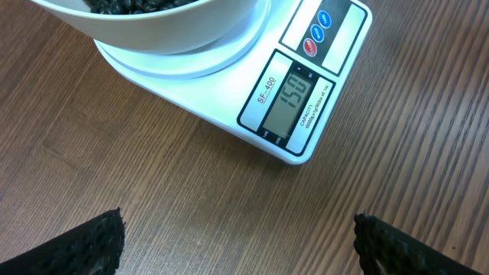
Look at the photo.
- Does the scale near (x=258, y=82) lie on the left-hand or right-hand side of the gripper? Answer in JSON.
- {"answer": "right"}
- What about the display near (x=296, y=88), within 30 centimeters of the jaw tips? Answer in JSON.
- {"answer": true}
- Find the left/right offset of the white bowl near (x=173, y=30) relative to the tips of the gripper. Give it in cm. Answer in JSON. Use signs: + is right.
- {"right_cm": -3.4}
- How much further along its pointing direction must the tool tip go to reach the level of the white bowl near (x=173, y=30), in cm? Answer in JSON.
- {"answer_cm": 6.0}
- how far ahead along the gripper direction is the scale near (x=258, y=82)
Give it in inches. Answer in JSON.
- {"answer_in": 4.5}
